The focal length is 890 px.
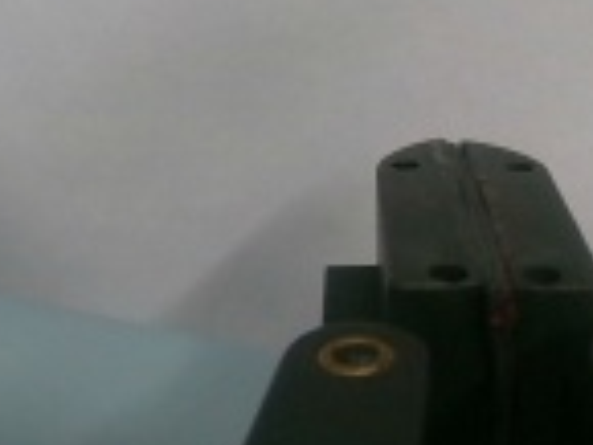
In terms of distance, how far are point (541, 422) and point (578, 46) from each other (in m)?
0.079

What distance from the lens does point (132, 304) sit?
0.123 meters

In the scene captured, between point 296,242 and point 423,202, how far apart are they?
0.108 ft

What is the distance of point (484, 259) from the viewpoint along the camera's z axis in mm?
83

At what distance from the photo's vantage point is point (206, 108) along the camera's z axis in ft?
0.433

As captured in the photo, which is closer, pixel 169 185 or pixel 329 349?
pixel 329 349

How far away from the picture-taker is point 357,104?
0.133m

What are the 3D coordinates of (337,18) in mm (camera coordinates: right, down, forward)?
(7, -31, 137)

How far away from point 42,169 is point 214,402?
0.144 feet

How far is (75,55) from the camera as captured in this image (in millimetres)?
134

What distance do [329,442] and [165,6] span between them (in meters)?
0.091

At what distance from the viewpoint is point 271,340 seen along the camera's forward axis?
0.121 metres

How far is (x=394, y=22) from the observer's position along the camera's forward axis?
13.7 centimetres

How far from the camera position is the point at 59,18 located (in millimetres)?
136

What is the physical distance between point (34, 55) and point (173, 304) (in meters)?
0.042

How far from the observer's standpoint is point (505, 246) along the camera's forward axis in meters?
0.086

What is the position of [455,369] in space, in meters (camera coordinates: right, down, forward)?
(0.014, 0.013, 0.077)

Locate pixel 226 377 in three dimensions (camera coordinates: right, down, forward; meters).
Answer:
(-0.008, 0.019, 0.108)
